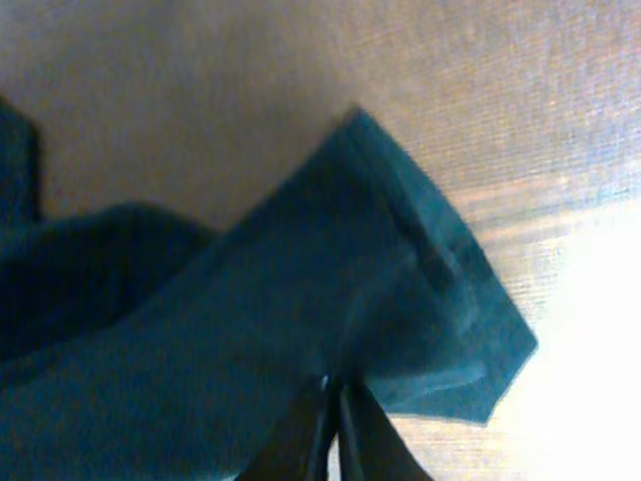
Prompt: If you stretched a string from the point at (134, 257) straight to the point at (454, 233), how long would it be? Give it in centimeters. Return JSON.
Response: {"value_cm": 19.0}

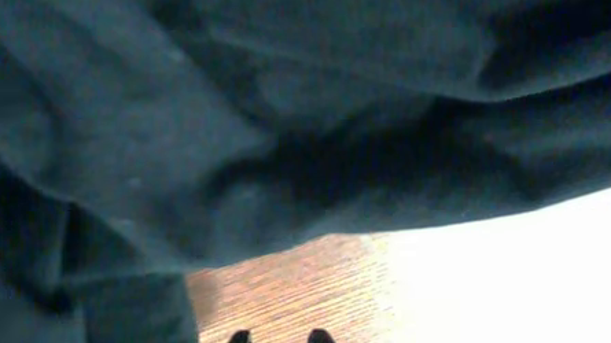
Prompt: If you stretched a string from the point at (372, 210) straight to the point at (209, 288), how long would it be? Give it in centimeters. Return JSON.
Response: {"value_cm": 6.4}

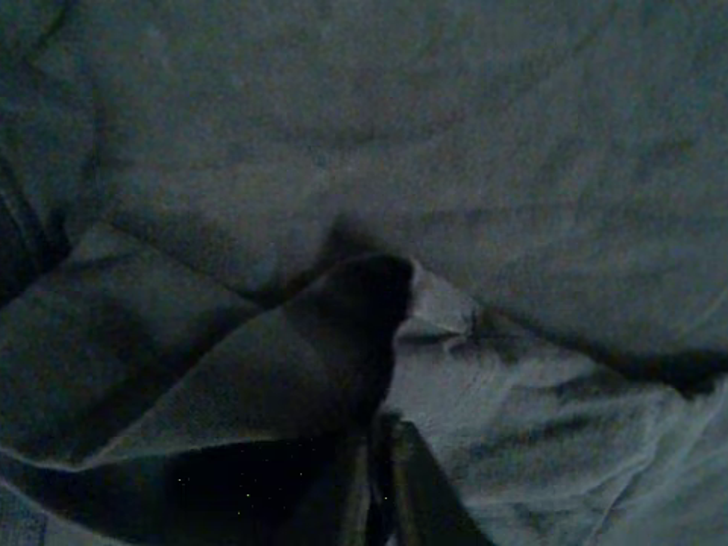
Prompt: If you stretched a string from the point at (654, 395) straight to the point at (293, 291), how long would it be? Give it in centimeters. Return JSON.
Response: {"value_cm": 10.1}

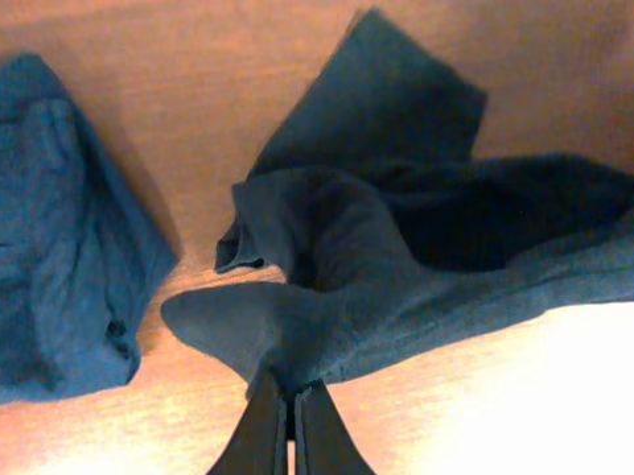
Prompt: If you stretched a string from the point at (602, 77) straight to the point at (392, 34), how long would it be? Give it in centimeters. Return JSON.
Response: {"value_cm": 19.1}

